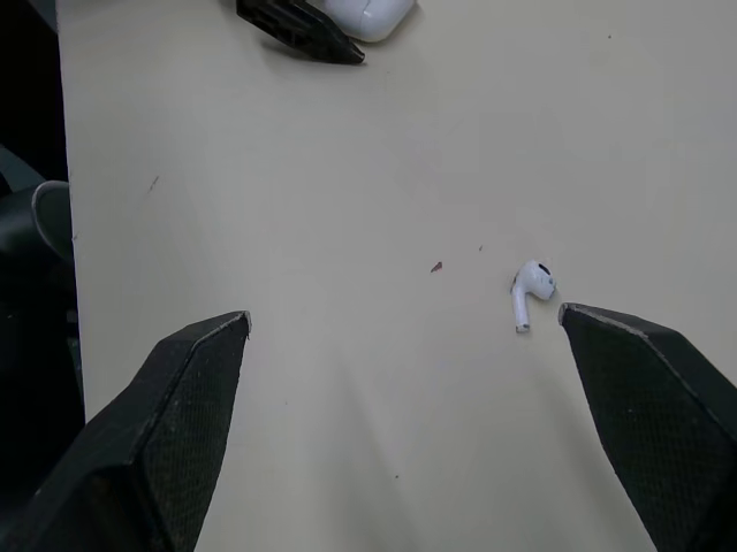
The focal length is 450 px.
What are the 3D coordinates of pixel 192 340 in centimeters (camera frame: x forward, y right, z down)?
(7.7, -3.0, 1.1)

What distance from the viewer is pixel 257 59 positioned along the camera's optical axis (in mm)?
269

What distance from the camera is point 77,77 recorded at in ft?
0.922

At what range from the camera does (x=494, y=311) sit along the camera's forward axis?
18.6 cm

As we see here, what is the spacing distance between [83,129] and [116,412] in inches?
10.29

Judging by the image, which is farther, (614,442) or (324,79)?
(324,79)

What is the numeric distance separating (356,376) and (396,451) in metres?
0.032

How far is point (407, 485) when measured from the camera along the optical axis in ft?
0.518

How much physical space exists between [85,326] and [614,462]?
0.214 meters

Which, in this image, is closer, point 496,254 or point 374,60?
point 496,254

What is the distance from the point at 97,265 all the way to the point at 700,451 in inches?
9.44

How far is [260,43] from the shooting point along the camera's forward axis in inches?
10.82

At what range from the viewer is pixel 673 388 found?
0.218 feet

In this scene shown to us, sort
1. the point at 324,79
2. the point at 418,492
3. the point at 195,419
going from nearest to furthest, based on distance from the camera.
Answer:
the point at 195,419 → the point at 418,492 → the point at 324,79

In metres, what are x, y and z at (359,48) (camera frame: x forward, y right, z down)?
(0.266, -0.006, -0.136)

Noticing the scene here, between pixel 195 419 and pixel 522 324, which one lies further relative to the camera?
pixel 522 324

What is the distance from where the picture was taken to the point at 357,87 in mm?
254

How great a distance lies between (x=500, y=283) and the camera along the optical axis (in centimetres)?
19.2

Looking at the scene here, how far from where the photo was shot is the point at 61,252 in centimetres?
35.3

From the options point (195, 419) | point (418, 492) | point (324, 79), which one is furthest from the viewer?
point (324, 79)

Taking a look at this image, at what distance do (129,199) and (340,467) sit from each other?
0.174 meters

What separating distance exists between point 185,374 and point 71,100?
284mm

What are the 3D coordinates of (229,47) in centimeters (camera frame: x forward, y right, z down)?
(27.6, -8.6, -14.2)
